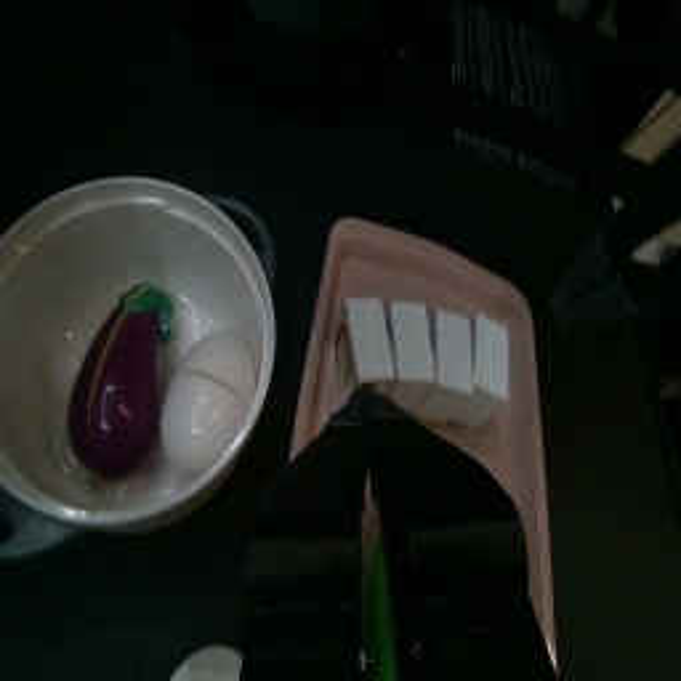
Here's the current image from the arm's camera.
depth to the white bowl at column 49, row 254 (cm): 18.6
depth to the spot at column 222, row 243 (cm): 22.3
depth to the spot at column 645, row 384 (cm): 33.0
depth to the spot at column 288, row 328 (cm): 26.4
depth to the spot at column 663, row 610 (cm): 26.6
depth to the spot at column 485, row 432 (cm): 27.5
